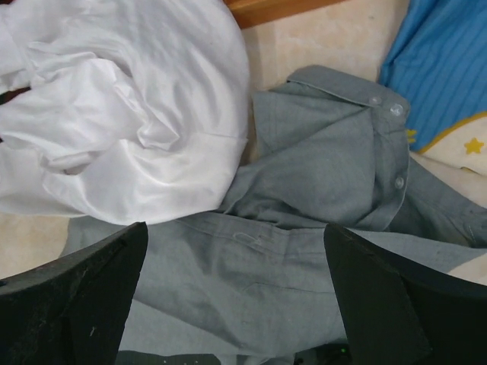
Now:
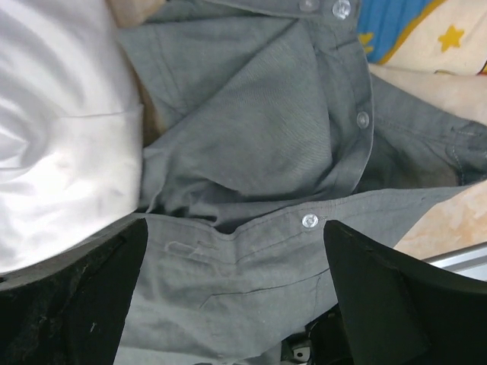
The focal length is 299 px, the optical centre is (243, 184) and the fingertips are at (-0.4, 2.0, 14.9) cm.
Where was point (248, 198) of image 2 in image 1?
[304, 216]
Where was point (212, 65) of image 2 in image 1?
[304, 123]
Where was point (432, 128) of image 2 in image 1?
[455, 207]
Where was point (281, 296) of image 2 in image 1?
[309, 300]
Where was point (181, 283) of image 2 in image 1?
[235, 266]
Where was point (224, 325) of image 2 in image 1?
[255, 313]
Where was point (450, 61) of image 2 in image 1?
[473, 162]
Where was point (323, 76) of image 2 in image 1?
[377, 150]
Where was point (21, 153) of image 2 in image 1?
[172, 142]
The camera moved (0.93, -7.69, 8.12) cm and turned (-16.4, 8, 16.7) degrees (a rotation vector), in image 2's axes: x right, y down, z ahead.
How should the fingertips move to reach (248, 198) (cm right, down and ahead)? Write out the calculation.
Match in image 1: (304, 216)
Lens distortion: small
Corrected for the turn = (304, 216) rotated by (16.4, -8, -16.7) degrees = (257, 118)
Shift in y = 118 - 198 = -80 px
Pixels from centre = 118 - 184 = -66 px
Depth = (focal length * move down - pixels from centre * move ahead) / shift = (299 * (-7.69) - (-66) * 8.12) / (-80) = (-2299.31 - (-535.92)) / (-80) = -1763.39 / (-80) = 22.0 cm
Right of the camera = (x - centre x) * depth / focal length = (248 - 243) * 22.0 / 299 = 0.4 cm
Down from the camera = (y - centre y) * depth / focal length = (198 - 184) * 22.0 / 299 = 1.0 cm
Offset = (right, down, depth) - fingertips = (0.4, 1.0, 22.0) - (-0.4, 2.0, 14.9) = (0.8, -1.0, 7.1) cm
Between the fingers? no
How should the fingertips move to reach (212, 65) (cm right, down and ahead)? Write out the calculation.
Match in image 1: (304, 123)
Lens distortion: small
Corrected for the turn = (304, 123) rotated by (16.4, -8, -16.7) degrees = (231, 17)
Shift in y = 17 - 65 = -48 px
Pixels from centre = 17 - 184 = -167 px
Depth = (focal length * move down - pixels from centre * move ahead) / shift = (299 * (-7.69) - (-167) * 8.12) / (-48) = (-2299.31 - (-1356.04)) / (-48) = -943.27 / (-48) = 19.7 cm
Right of the camera = (x - centre x) * depth / focal length = (212 - 243) * 19.7 / 299 = -2.0 cm
Down from the camera = (y - centre y) * depth / focal length = (65 - 184) * 19.7 / 299 = -7.8 cm
Offset = (right, down, depth) - fingertips = (-2.0, -7.8, 19.7) - (-0.4, 2.0, 14.9) = (-1.6, -9.8, 4.8) cm
Between the fingers? no
